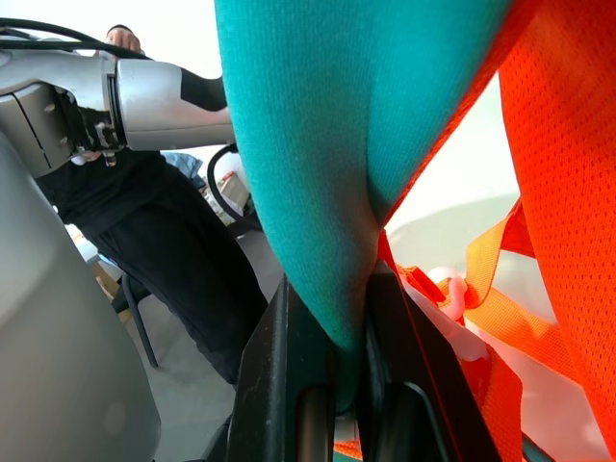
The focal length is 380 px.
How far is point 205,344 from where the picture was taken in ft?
2.893

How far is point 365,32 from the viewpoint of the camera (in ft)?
0.186

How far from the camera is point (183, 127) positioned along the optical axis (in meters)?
0.272

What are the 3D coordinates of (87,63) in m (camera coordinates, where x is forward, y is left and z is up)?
(0.243, 0.139, 0.108)

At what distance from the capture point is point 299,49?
55 mm

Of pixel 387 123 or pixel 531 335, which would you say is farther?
pixel 531 335

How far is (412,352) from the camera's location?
0.197 feet

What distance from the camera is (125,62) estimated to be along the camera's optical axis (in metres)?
0.258

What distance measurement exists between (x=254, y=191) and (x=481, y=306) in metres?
0.216

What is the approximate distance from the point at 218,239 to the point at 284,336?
2.843 ft

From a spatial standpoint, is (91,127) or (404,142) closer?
(404,142)

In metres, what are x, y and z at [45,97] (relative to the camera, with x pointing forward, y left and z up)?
(0.226, 0.155, 0.080)

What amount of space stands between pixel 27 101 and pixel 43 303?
0.386 feet

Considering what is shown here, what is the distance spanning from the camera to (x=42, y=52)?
233 mm

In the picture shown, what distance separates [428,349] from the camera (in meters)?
0.062

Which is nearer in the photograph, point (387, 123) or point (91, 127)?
point (387, 123)

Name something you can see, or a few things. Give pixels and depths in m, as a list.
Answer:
- teal strap [308, 174]: 0.058 m

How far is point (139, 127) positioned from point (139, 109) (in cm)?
1.2
